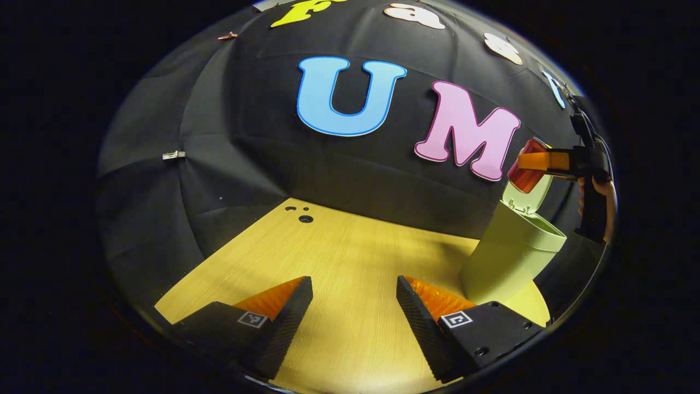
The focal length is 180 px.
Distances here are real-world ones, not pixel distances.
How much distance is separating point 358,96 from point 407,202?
1.471 feet

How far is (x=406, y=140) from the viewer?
19.51 inches

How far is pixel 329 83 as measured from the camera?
1.406 feet

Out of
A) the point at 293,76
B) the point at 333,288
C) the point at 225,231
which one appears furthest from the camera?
the point at 225,231

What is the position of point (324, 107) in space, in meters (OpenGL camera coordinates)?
(-0.086, 0.346, -0.475)

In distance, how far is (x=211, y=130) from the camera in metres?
0.48

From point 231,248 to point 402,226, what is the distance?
63.0 centimetres

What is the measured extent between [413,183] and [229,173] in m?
0.72

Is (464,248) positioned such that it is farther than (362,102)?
Yes

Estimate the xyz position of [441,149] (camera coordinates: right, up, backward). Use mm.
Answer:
(288, 194, -479)

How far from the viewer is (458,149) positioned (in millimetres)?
464

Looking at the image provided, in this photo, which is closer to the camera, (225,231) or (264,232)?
(264,232)

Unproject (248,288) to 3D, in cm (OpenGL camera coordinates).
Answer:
(-22.5, -21.2, -29.4)

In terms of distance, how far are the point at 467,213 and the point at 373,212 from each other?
0.38 meters

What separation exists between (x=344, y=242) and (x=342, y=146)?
1.153 feet

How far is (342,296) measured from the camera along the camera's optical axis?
0.34 metres

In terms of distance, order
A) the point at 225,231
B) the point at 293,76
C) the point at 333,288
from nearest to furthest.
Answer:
the point at 333,288 < the point at 293,76 < the point at 225,231

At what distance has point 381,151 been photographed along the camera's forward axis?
532 millimetres

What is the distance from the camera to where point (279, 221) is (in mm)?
577

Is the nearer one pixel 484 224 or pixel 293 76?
pixel 293 76

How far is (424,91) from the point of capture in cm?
39.9

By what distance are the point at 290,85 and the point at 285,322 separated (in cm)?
66.8

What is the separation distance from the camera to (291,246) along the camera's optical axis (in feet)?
1.54
